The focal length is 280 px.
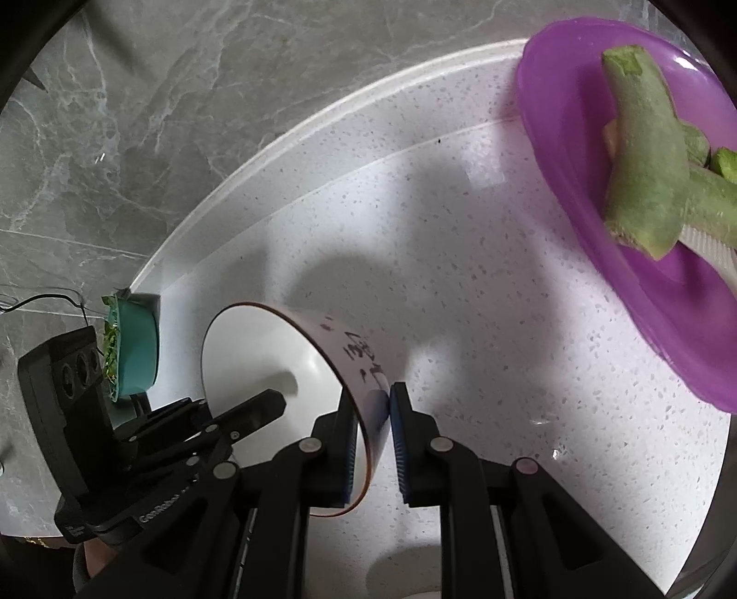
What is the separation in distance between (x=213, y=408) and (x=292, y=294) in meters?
0.111

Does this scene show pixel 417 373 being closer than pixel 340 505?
No

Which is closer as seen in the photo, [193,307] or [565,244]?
[565,244]

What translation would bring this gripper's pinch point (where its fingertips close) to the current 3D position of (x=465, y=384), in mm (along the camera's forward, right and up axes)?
(27, 55, -3)

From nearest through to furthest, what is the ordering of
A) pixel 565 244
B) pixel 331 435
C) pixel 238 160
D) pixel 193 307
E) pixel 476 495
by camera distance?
pixel 476 495, pixel 331 435, pixel 565 244, pixel 238 160, pixel 193 307

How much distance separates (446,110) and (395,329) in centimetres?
15.3

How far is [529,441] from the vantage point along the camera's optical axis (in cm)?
13.4

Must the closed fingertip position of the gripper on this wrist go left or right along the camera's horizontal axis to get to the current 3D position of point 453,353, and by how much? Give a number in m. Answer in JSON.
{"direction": "right", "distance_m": 0.049}

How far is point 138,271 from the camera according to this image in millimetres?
316

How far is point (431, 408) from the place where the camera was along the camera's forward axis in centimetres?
16.5

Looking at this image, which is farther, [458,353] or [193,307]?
[193,307]

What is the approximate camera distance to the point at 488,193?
0.155 m

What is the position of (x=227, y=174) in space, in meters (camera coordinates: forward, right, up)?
(0.196, -0.122, 0.122)

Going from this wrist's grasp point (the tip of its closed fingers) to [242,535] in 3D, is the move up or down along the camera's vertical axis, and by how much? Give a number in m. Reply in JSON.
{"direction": "down", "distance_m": 0.029}

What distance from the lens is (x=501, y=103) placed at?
131 mm

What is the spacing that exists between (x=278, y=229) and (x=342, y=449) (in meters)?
0.213

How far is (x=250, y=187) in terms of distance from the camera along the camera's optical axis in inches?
7.99

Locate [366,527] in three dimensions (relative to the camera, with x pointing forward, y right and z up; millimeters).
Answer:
(177, -2, -167)

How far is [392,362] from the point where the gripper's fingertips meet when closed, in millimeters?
53

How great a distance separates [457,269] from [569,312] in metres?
0.073

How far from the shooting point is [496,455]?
142 mm

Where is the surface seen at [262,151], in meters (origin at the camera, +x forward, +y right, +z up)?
(0.178, -0.083, 0.128)

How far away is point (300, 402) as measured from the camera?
0.185 metres

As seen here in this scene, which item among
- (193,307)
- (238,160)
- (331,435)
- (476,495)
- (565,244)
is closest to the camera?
(476,495)

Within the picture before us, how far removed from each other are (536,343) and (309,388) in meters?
0.145

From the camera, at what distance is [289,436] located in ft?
0.618
